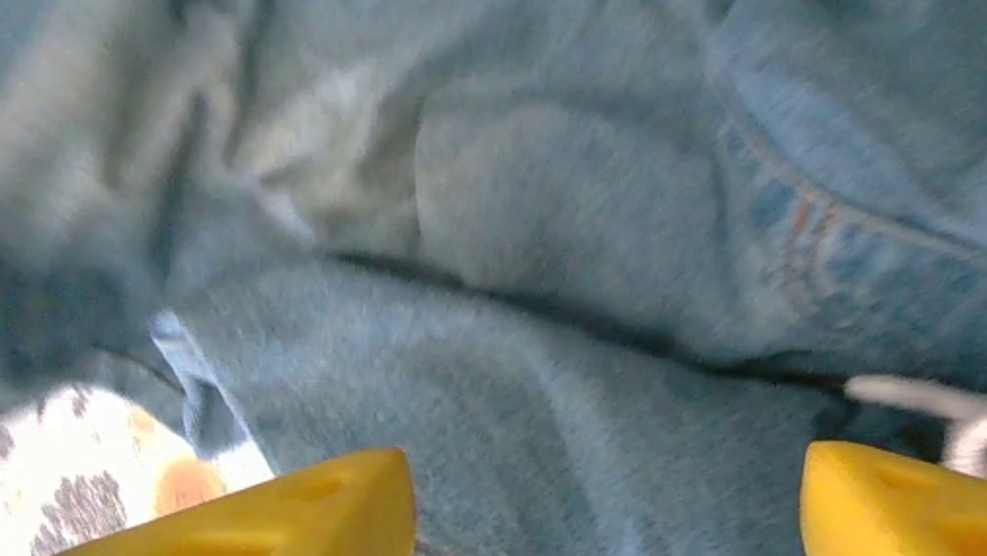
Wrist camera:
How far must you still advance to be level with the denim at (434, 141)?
The denim at (434, 141): 0.188 m.
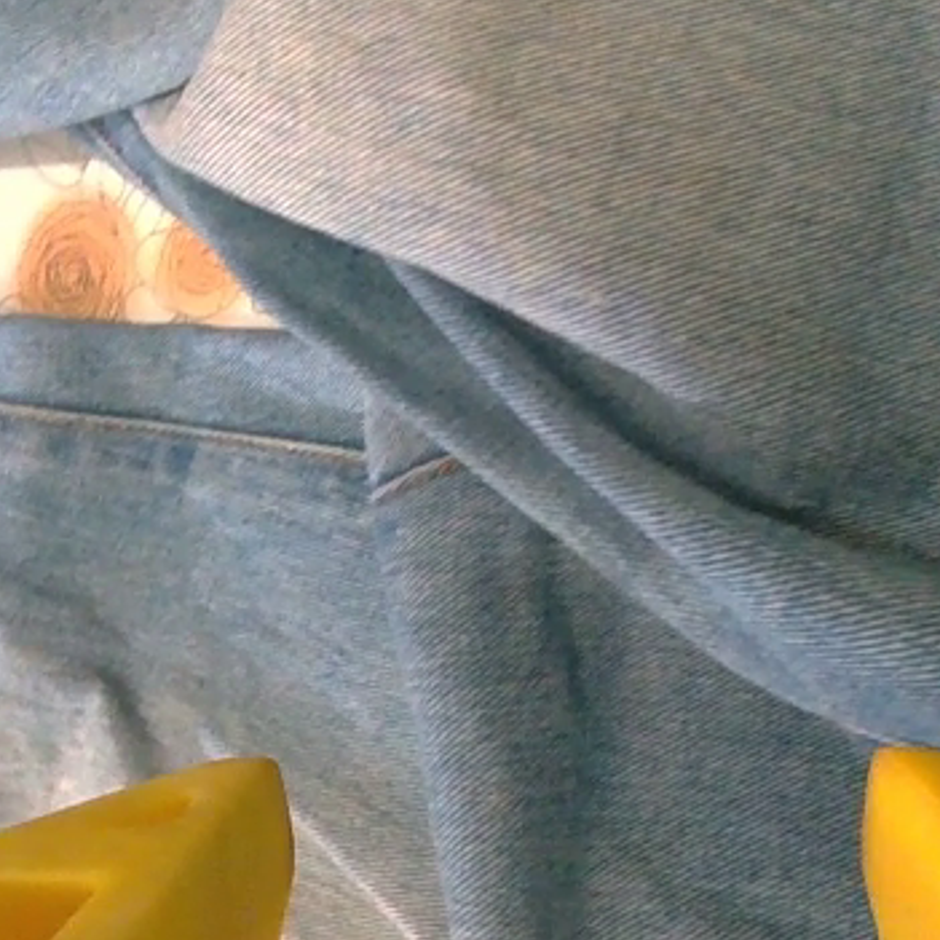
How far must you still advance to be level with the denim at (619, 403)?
The denim at (619, 403): 0.085 m.
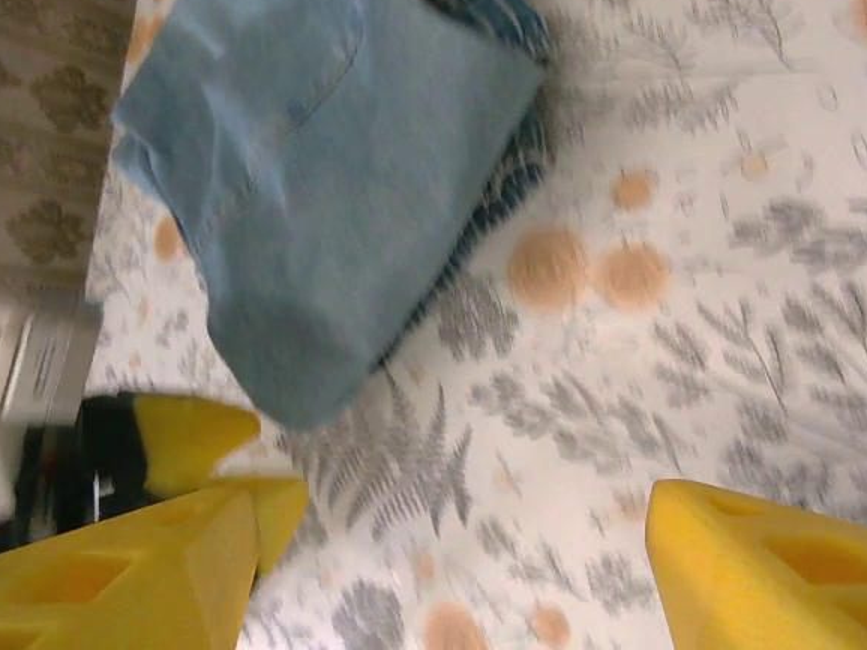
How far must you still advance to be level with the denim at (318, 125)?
The denim at (318, 125): 0.235 m.
